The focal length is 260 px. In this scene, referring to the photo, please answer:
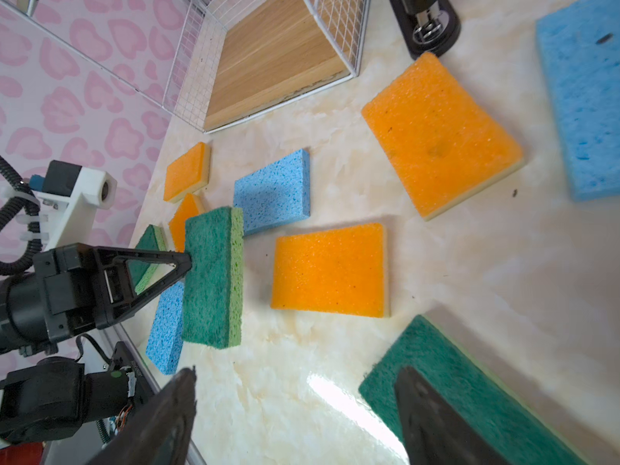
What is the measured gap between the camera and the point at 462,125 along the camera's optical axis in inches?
7.62

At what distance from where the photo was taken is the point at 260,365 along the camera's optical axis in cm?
27.6

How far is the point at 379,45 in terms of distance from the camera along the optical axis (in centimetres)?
28.1

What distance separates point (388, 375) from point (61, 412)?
41.0 centimetres

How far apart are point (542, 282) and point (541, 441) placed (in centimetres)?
7.9

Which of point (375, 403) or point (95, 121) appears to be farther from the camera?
point (95, 121)

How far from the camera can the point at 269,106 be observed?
36.2cm

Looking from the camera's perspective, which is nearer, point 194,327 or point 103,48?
point 194,327

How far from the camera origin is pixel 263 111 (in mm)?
371

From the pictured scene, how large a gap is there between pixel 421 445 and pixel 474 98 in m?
0.228

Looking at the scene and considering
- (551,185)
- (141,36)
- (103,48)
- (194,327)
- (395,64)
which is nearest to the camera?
(551,185)

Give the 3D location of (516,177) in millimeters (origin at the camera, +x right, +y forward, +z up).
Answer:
(139, 186, 35)

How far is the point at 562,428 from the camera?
14.8 centimetres

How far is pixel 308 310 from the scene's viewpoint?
0.258 meters

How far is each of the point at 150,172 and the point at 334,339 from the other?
656mm

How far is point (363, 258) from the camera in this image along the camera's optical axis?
0.709 feet

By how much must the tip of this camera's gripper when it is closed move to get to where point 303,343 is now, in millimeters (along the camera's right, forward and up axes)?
(0, 158, -50)

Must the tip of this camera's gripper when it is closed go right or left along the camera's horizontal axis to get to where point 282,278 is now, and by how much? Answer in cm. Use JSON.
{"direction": "left", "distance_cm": 2.1}

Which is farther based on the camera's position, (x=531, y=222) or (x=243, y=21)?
(x=243, y=21)

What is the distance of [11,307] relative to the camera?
188mm

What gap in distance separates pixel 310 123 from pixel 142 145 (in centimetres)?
53.6

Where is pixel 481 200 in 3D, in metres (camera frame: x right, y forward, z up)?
(0.122, 0.195, 0.022)

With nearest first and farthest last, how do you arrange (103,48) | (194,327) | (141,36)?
(194,327)
(103,48)
(141,36)

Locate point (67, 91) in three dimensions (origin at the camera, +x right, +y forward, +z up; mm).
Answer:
(-506, 514, 276)

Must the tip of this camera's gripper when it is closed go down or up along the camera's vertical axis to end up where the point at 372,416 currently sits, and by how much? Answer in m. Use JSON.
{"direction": "down", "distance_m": 0.082}

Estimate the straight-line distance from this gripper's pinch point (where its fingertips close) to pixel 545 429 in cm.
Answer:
14.0

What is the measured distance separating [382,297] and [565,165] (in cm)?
13.8
